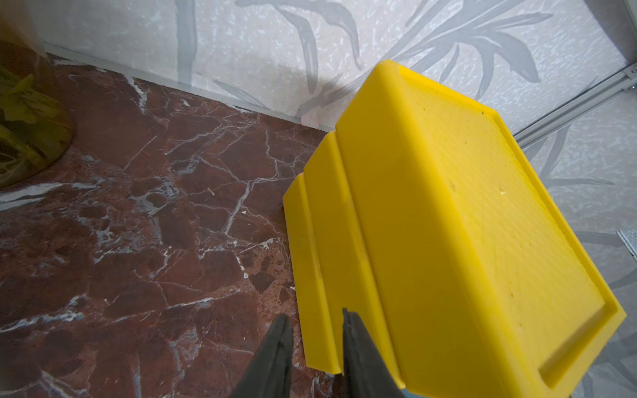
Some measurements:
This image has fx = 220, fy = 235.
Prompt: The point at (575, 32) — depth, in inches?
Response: 15.6 in

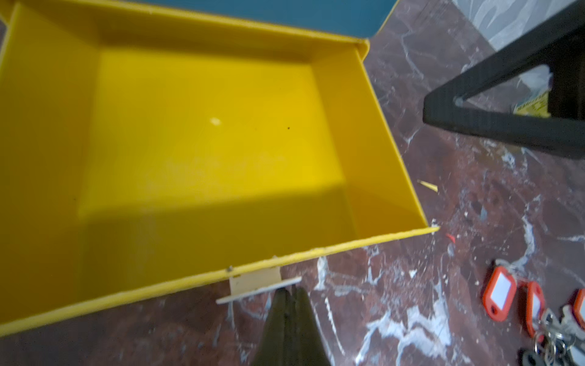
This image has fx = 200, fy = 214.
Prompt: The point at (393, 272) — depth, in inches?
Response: 6.4 in

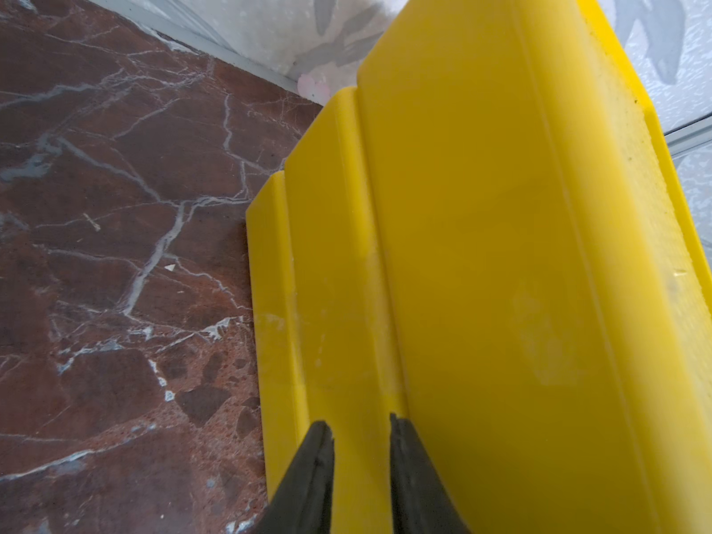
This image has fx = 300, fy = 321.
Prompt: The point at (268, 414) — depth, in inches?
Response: 7.6 in

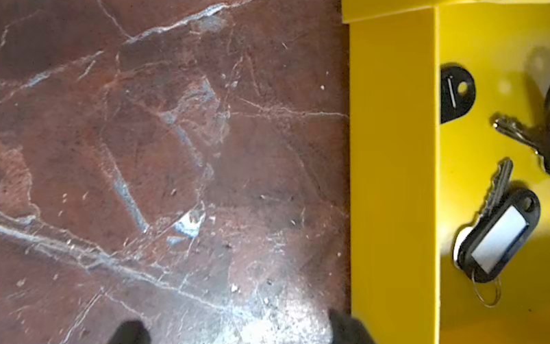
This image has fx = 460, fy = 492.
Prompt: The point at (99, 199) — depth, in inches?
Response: 7.0 in

